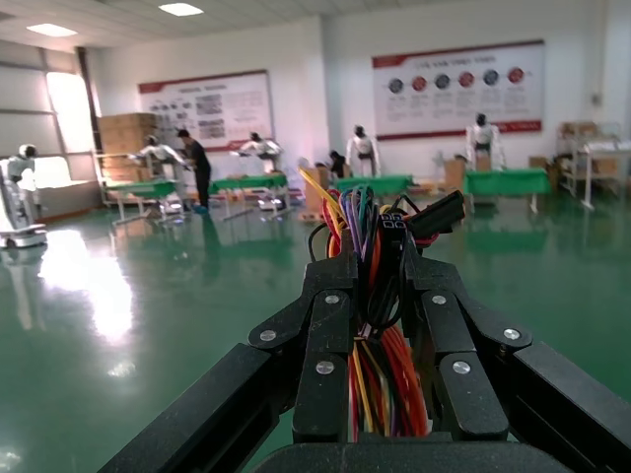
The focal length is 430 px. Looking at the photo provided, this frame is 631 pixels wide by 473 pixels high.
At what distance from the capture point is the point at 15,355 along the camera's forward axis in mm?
3217

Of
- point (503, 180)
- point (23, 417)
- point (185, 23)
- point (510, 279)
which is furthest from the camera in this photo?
point (185, 23)

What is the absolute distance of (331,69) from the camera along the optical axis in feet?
31.70

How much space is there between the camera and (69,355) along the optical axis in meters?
3.15

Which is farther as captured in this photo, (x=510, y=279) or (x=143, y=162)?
(x=143, y=162)

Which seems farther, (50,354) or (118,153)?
(118,153)

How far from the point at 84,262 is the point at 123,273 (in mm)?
1001

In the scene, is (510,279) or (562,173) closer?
(510,279)

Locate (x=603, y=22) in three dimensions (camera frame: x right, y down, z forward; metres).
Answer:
(5.644, -4.207, 7.966)

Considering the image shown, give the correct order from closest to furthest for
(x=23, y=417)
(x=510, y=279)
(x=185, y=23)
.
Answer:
(x=23, y=417), (x=510, y=279), (x=185, y=23)

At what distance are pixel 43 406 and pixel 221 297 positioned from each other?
5.754 feet

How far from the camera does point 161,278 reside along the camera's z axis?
4817 millimetres

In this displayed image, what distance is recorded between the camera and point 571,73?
27.738 ft

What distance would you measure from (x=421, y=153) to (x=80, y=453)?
350.32 inches

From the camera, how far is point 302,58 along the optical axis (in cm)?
963.4

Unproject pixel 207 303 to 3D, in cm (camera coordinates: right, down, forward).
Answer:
(-96.8, 60.4, 397.4)

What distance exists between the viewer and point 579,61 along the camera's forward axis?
8365 mm

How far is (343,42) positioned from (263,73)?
6.334 ft

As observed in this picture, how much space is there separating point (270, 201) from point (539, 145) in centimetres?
591.5

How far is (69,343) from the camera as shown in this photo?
3.35 meters

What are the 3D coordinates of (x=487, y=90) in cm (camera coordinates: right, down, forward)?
(370.1, -314.9, 897.8)

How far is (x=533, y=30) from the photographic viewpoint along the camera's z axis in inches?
333.03

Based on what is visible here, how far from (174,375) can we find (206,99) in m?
8.82
